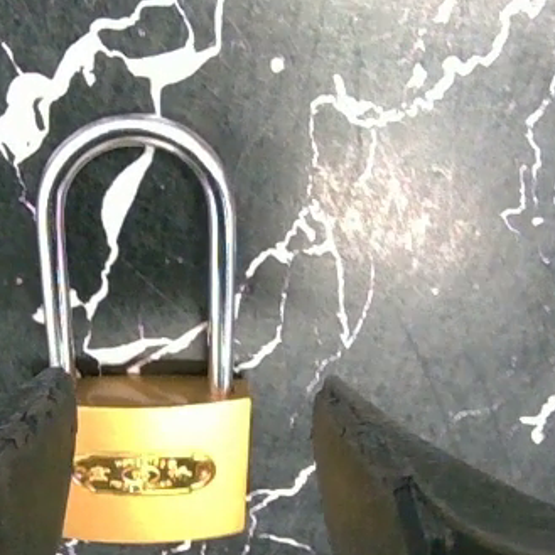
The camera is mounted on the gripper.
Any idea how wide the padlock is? The padlock is approximately 4.9 cm in width.
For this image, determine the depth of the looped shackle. The camera is separated from the looped shackle by 16.5 cm.
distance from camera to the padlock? The image puts the padlock at a depth of 18.6 cm.
